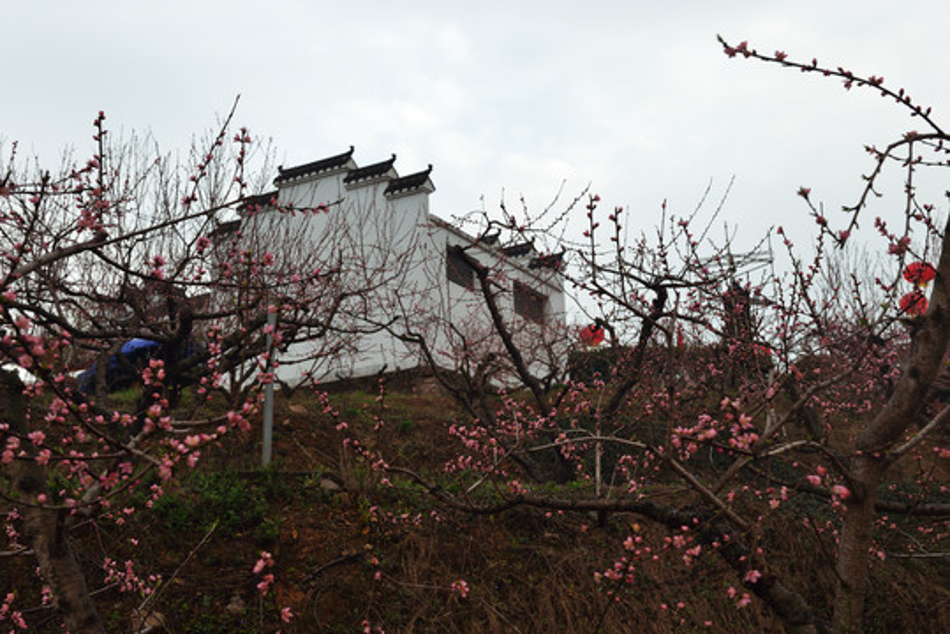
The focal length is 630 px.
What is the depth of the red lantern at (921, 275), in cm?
355.3
